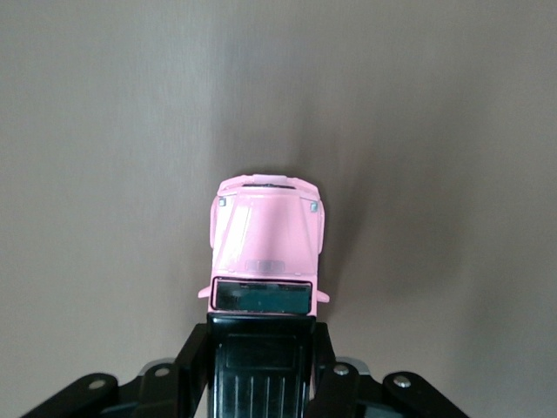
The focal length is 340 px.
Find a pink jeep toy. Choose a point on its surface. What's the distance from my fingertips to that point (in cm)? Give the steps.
Where the fingertips would meet: at (260, 340), depth ≈ 16.4 cm
Pink jeep toy: at (267, 218), depth ≈ 14.0 cm
Forward = object depth - fingertip depth = 14.0 - 16.4 = -2.4 cm
Right of the fingertips ≈ 0.5 cm
Down from the fingertips ≈ -6.0 cm
Distance = √(forward² + right² + down²) = √((-2.4)² + 0.5² + (-6.0)²) = 6.5 cm
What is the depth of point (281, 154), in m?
0.165
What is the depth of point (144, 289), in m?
0.178
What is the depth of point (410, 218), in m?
0.174
